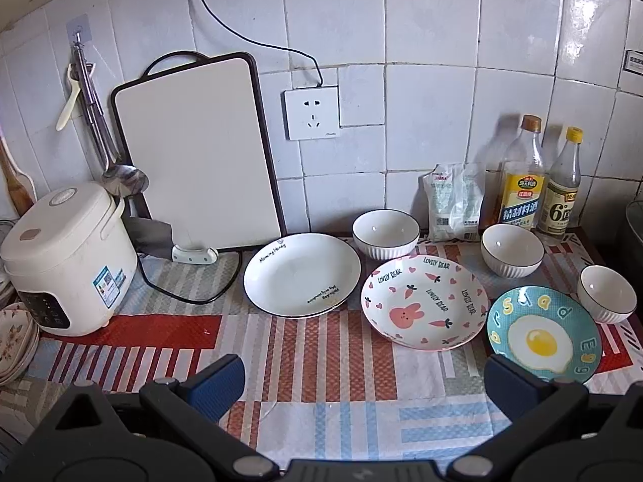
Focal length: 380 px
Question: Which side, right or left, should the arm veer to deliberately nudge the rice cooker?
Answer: left

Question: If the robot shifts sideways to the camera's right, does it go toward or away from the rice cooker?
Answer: away from

